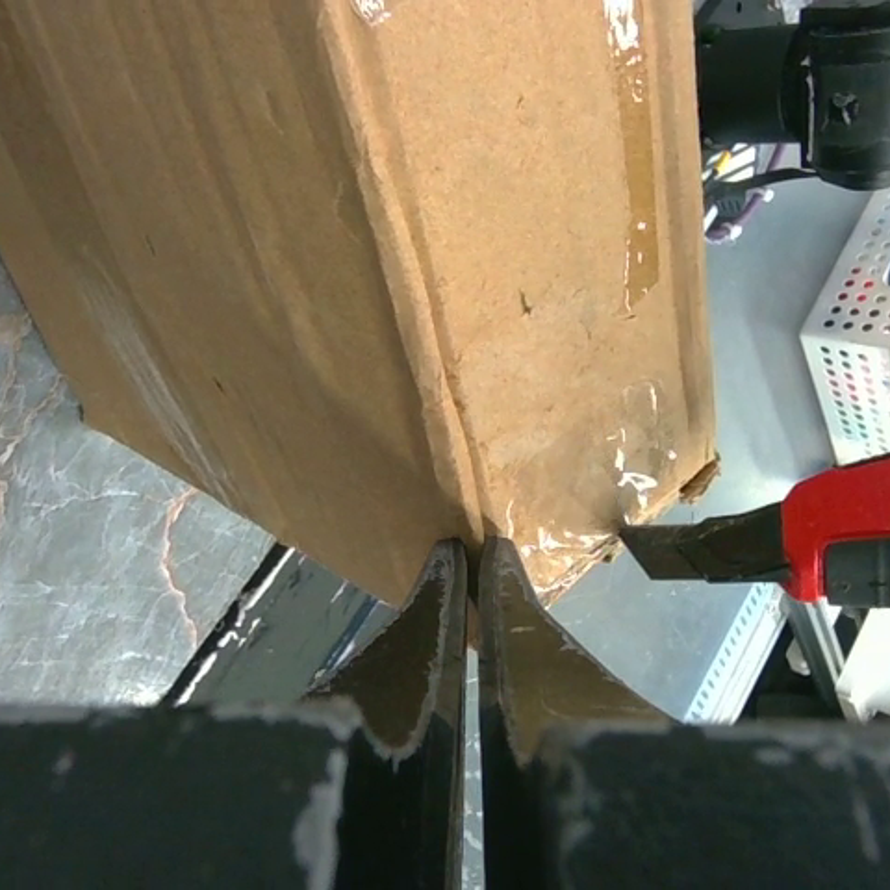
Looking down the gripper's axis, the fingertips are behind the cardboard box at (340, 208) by 0.5 inches.
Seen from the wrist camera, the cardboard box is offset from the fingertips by 0.7 inches to the left.
